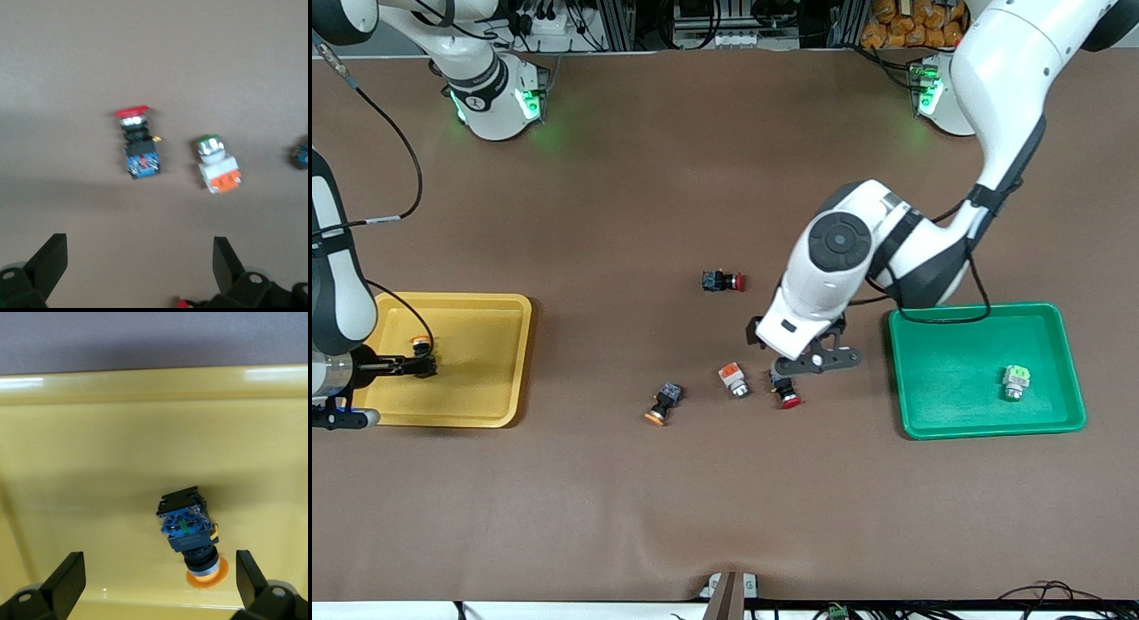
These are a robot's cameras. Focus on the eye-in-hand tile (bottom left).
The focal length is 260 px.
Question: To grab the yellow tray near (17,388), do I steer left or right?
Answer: left

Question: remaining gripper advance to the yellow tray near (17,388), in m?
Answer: 0.016

